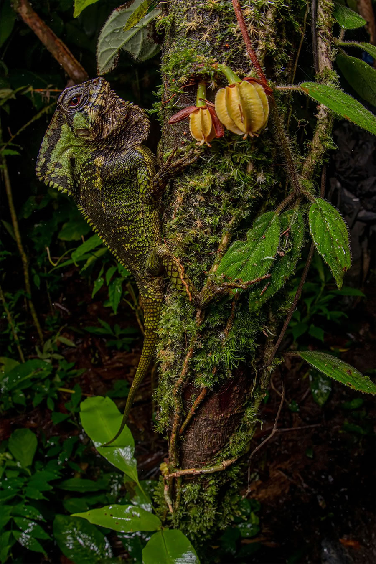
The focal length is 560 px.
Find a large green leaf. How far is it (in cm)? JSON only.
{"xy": [283, 258], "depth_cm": 27.7}
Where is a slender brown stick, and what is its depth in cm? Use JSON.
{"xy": [268, 437], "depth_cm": 32.6}
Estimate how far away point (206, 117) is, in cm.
25.9
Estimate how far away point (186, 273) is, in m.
0.30
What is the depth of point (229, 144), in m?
0.28
